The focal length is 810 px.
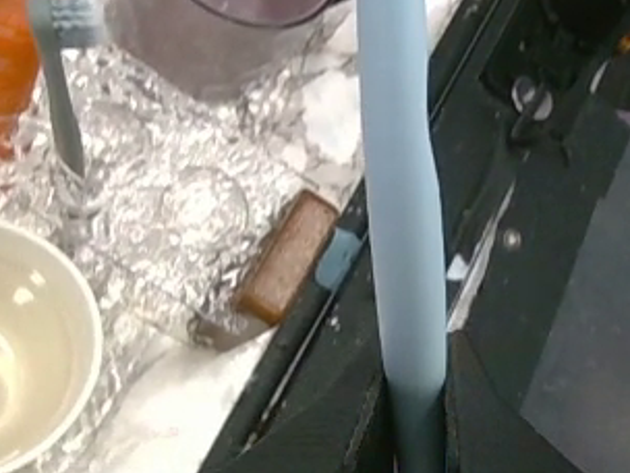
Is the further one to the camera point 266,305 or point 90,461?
point 90,461

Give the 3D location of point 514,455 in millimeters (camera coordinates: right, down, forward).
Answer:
(22, 24, 85)

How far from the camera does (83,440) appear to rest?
0.36 metres

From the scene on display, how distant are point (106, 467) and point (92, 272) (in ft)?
0.28

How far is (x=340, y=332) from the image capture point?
0.42 meters

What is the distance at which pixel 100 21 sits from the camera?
0.21 m

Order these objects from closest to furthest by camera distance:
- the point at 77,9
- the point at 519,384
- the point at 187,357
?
the point at 77,9 → the point at 187,357 → the point at 519,384

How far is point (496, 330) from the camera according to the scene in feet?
1.49

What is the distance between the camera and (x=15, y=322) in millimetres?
334

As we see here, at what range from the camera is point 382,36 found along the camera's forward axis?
95mm

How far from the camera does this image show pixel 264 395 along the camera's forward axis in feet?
1.31

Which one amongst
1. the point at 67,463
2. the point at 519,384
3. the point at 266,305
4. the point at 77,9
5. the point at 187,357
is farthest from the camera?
the point at 519,384

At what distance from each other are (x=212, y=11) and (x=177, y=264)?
0.391ft

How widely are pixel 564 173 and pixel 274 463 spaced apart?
0.45 m

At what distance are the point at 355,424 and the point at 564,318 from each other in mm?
403

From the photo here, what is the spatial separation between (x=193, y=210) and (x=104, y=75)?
2.99 inches

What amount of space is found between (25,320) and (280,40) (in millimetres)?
152

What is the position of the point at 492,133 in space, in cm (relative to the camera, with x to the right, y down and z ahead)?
(10.9, -6.3, 49.2)

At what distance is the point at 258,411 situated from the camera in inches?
15.54

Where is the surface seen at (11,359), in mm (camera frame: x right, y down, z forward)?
(-121, 50, 353)

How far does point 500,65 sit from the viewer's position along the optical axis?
506 mm

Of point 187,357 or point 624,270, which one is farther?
point 624,270

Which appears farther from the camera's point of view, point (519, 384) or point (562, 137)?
point (562, 137)
